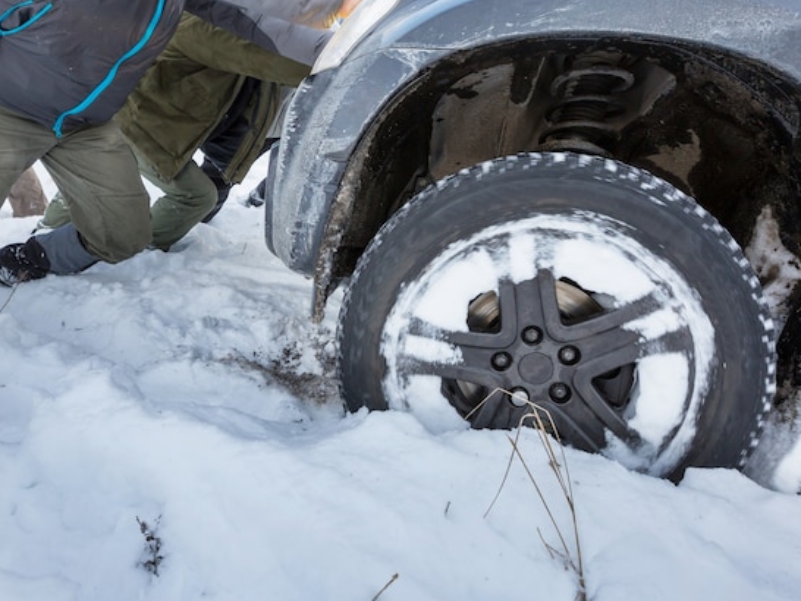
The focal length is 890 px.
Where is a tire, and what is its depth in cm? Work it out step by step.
Position in the image: (564, 315)
Edges: (352, 277), (772, 354)
Size in the image = sqrt((772 - 352)^2 + (354 - 277)^2) = 427 px
Physical size ≈ 66.1 cm
Distance from the camera = focal length * physical size / size in the image = 890 * 66.1 / 427 = 137.8 cm
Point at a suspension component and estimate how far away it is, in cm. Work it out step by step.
Position in the image: (586, 107)
Edges: (561, 150), (609, 65)
Size in the image = sqrt((609 - 561)^2 + (150 - 65)^2) = 98 px
Physical size ≈ 17.6 cm
Distance from the camera = focal length * physical size / size in the image = 890 * 17.6 / 98 = 159.8 cm
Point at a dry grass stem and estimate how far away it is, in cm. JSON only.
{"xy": [562, 480], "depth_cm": 134.5}
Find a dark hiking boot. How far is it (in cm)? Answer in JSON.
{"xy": [16, 263], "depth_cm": 218.4}
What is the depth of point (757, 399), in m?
1.343
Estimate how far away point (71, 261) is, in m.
2.227
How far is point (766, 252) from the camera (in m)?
1.543
